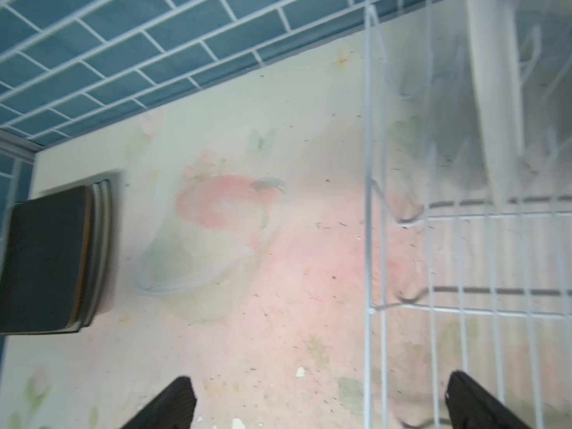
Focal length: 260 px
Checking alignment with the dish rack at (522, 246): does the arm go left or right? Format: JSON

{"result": "right"}

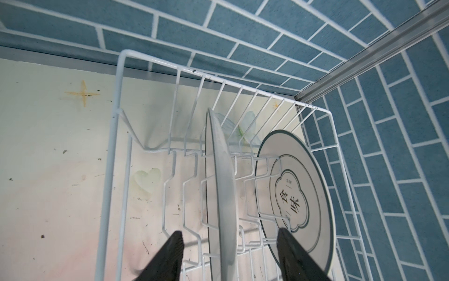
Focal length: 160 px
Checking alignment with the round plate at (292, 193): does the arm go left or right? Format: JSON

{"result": "right"}

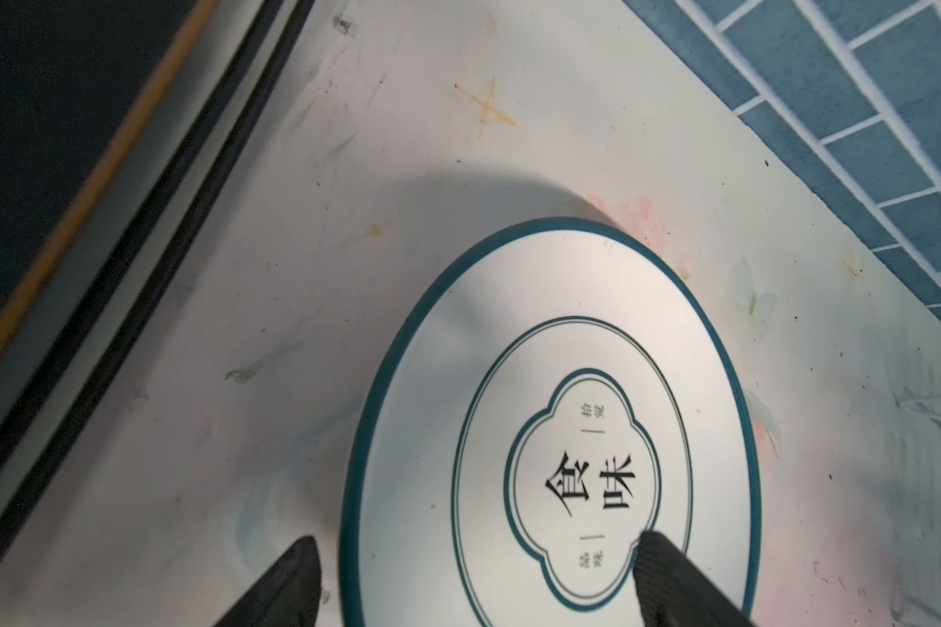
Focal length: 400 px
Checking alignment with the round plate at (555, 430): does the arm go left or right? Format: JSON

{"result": "right"}

